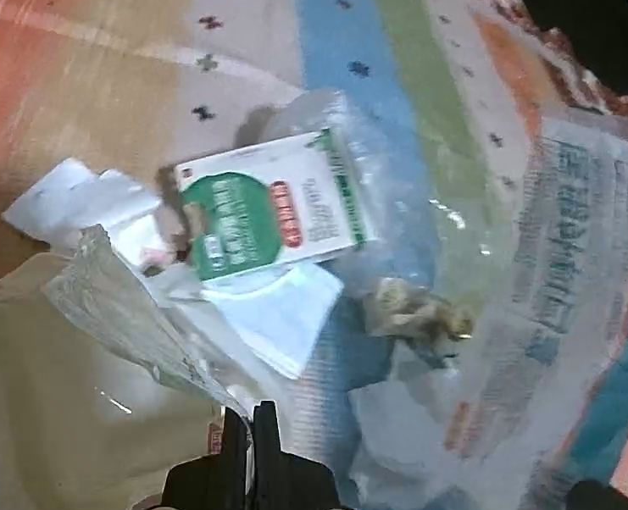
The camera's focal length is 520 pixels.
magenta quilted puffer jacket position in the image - No magenta quilted puffer jacket in this image.
pixel of the green-and-white box - (270, 211)
point (60, 123) z distance from camera - 29.2 centimeters.
